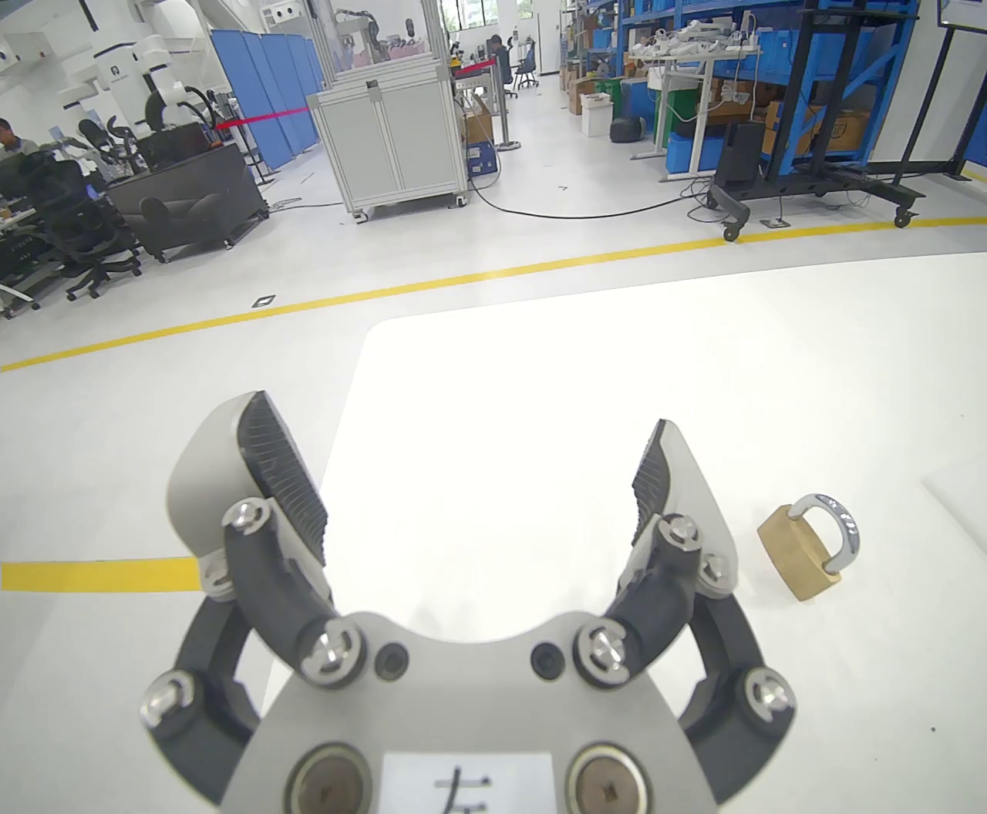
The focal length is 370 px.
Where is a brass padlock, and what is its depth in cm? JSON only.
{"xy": [804, 551], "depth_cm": 19.9}
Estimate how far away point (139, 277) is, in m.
3.026
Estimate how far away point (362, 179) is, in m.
2.651
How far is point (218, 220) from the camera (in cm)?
296.1
